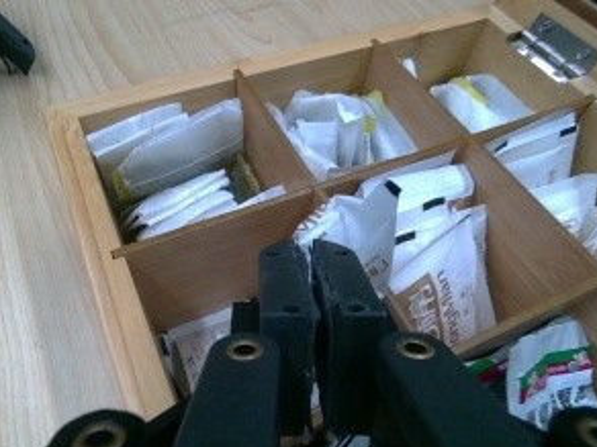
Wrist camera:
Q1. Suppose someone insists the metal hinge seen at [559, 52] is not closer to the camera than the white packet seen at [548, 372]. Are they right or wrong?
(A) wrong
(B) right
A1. B

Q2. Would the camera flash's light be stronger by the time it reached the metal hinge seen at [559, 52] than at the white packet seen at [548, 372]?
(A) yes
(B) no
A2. B

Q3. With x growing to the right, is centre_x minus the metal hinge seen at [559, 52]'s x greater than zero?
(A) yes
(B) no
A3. B

